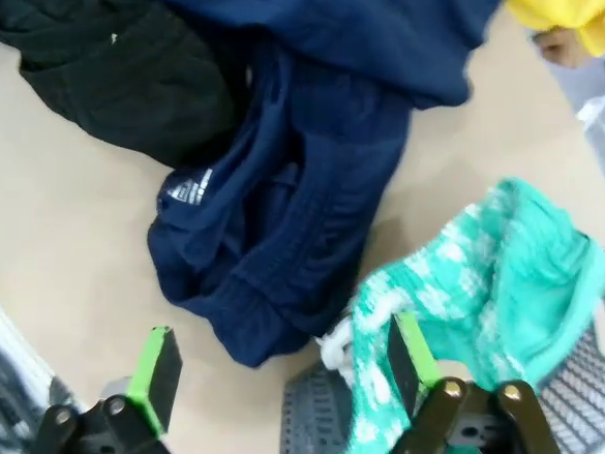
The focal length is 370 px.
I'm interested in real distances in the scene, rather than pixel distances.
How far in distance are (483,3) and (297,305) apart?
306 millimetres

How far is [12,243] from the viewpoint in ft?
0.949

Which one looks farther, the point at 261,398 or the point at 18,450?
the point at 18,450

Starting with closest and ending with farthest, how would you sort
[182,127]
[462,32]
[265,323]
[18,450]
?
[182,127]
[265,323]
[462,32]
[18,450]

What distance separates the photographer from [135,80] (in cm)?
20.1

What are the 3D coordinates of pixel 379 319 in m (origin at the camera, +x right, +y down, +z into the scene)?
(0.045, 0.053, 0.212)

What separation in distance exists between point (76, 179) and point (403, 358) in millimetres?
300

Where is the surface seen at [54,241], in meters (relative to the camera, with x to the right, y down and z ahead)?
(-0.227, 0.012, 0.293)

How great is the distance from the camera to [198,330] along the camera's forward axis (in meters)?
0.316

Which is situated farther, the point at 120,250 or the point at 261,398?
the point at 261,398

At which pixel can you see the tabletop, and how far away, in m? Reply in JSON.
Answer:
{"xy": [65, 244], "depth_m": 0.295}

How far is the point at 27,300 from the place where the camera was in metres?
0.299

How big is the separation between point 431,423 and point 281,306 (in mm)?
182

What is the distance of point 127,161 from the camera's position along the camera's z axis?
28.9 cm

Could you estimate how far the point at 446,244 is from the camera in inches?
7.68

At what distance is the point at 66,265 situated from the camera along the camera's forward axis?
29.8 cm

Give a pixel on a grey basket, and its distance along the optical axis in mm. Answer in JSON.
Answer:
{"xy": [312, 411], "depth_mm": 269}

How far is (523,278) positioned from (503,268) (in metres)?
0.030

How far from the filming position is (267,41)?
228 mm
